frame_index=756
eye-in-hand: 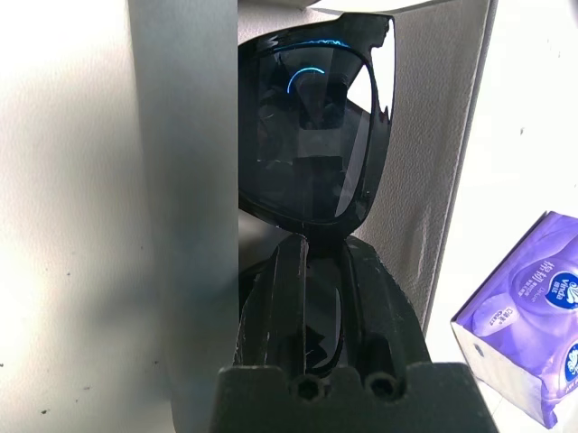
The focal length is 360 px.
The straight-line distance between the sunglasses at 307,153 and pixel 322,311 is 2.1 inches.
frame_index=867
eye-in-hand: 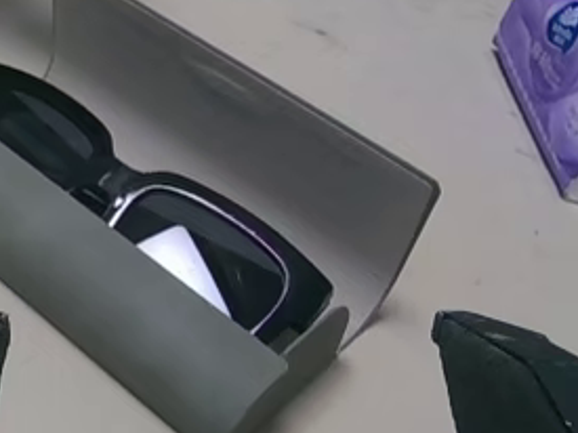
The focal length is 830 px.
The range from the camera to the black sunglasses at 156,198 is 9.4 inches.
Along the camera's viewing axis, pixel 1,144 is 9.2 inches out.
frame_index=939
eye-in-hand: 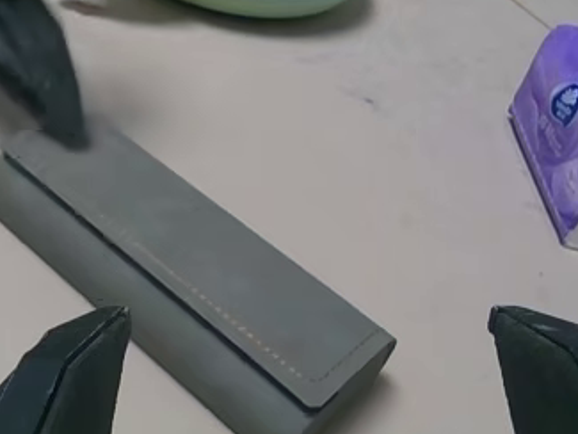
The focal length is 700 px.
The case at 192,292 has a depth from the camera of 8.7 inches.
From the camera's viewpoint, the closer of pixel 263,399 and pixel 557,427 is pixel 557,427.
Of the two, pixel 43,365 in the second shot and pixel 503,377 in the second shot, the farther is pixel 43,365 in the second shot.
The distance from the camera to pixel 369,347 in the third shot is 8.7 inches.
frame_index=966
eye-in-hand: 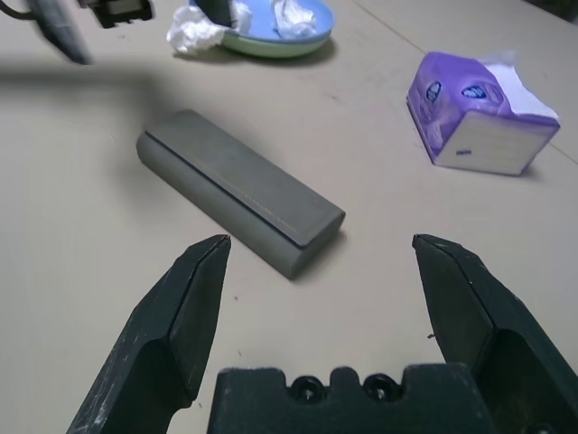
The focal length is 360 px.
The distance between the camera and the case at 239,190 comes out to 9.1 inches.
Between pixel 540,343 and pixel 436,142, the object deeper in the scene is pixel 436,142.
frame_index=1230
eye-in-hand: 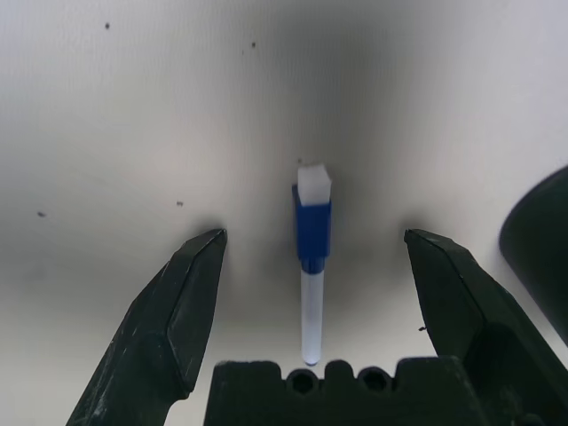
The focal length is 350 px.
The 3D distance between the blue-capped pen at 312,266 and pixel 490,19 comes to 3.5 inches.
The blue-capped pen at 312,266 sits 5.0 inches from the camera.
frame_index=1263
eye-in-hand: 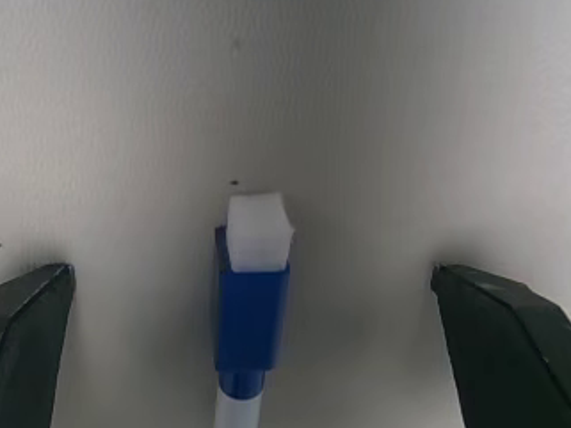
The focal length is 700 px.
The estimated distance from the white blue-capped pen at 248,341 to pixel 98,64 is 2.1 inches.
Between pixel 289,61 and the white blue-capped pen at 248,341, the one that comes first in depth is pixel 289,61.
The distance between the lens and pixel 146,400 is 5.5 inches.
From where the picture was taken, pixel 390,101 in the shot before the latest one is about 3.9 inches away.
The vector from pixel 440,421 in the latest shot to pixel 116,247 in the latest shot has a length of 3.3 inches.
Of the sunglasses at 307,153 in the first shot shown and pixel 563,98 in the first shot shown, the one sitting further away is pixel 563,98 in the first shot shown.
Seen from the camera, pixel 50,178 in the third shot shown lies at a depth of 9.7 inches.
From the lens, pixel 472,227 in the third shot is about 13.4 inches away.
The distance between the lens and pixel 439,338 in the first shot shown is 9.8 inches.
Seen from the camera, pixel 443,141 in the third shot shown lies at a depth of 15.6 inches.
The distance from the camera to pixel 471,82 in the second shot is 16.0 inches.
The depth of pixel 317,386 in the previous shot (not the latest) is 2.4 inches.
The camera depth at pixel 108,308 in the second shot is 8.2 inches.
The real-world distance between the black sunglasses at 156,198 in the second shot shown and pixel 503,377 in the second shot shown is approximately 5.8 inches.
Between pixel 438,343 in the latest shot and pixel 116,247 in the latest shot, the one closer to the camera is pixel 116,247 in the latest shot.
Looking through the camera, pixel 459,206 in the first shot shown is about 8.3 inches away.
